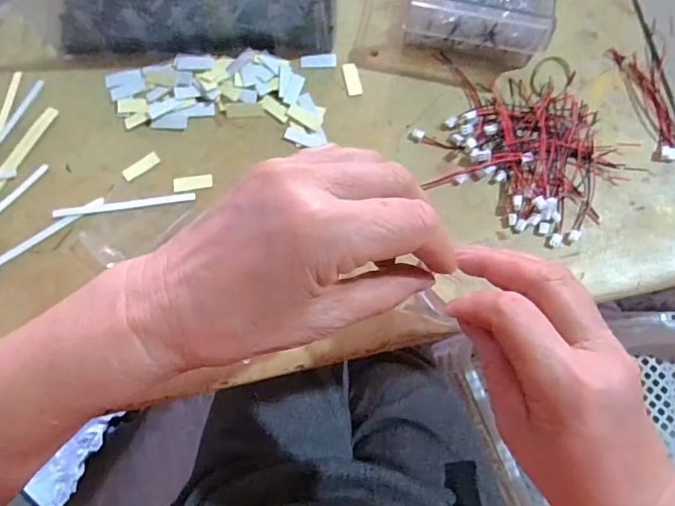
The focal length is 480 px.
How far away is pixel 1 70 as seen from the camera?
0.365 metres

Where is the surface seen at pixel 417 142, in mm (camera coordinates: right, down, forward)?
(60, -82, 358)

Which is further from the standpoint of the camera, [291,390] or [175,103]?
[291,390]

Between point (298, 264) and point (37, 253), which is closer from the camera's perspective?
point (298, 264)

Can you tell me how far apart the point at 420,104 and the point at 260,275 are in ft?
0.839

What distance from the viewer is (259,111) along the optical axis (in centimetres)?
35.9

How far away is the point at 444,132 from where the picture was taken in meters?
0.361

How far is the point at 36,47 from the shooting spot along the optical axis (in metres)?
0.372

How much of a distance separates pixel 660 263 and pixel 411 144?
0.194 metres

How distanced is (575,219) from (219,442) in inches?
14.55

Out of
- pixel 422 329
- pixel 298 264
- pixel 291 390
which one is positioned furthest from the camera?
pixel 291 390

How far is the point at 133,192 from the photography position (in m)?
0.349

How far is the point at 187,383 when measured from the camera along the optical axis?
0.315 metres

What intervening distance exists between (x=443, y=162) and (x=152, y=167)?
0.214 metres

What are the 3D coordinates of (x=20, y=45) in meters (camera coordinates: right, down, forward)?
(-0.246, -0.161, 0.372)

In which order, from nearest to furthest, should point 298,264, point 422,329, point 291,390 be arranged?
point 298,264 < point 422,329 < point 291,390

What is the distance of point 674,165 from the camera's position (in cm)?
35.6

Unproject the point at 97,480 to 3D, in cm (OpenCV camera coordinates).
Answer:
(-48.6, 46.2, 97.1)

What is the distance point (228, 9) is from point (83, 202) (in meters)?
0.179

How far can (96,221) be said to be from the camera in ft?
1.120

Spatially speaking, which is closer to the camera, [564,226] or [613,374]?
[613,374]

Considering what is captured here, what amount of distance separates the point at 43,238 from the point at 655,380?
2.599ft

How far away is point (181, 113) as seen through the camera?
35.6cm
